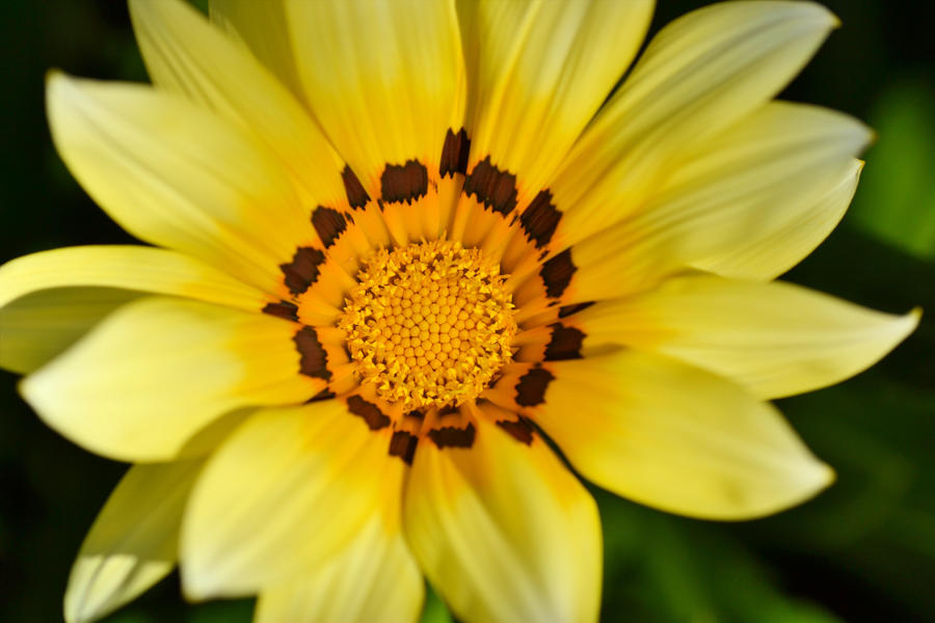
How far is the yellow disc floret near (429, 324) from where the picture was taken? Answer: Roughly 14.1 cm from the viewpoint.
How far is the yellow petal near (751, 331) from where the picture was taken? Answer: Roughly 11.9 cm from the viewpoint.
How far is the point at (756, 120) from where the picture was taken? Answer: Roughly 12.2 cm from the viewpoint.
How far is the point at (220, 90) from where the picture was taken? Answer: Roughly 12.3 cm from the viewpoint.
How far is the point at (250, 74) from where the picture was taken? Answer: Roughly 12.3 cm from the viewpoint.
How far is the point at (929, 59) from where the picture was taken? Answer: Roughly 15.2 cm from the viewpoint.
